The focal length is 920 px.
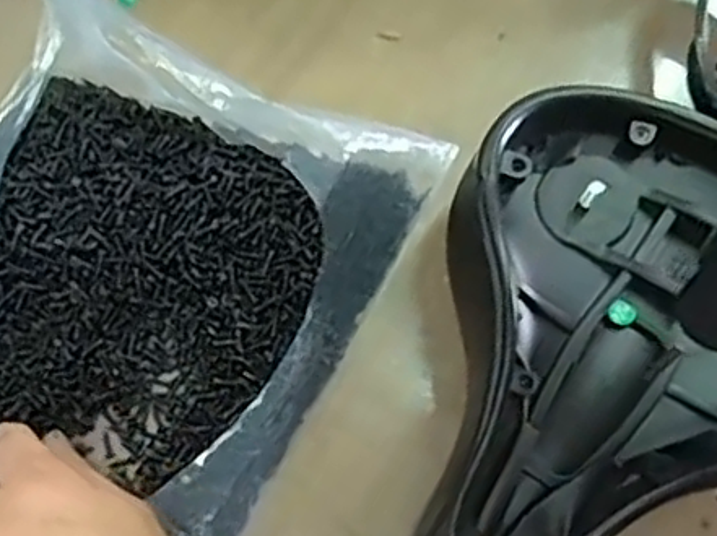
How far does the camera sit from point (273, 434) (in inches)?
15.47

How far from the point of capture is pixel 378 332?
1.362ft

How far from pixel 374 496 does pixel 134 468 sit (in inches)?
4.20

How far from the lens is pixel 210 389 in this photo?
0.398 m

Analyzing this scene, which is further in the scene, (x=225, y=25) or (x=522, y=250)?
(x=225, y=25)

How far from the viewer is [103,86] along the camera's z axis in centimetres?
43.8

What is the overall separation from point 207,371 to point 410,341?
9.2cm

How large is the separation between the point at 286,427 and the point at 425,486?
0.066 m

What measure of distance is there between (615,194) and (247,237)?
0.155m

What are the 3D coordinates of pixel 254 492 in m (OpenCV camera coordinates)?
(-0.046, 0.098, 0.388)

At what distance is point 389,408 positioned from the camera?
0.406m

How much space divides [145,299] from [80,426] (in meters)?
0.063

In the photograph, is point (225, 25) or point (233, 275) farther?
point (225, 25)

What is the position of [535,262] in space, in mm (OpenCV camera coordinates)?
(71, -1, 383)

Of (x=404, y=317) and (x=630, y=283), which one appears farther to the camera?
(x=404, y=317)

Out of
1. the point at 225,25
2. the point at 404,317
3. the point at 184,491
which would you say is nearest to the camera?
the point at 184,491

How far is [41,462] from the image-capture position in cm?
31.9

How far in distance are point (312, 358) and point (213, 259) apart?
62 millimetres

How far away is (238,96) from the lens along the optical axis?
1.235 feet

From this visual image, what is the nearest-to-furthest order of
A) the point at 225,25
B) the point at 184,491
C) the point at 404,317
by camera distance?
the point at 184,491, the point at 404,317, the point at 225,25

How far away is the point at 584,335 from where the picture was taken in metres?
0.377

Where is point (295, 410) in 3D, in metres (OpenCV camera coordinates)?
(-0.028, 0.063, 0.397)

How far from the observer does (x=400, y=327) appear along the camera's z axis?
0.418 meters
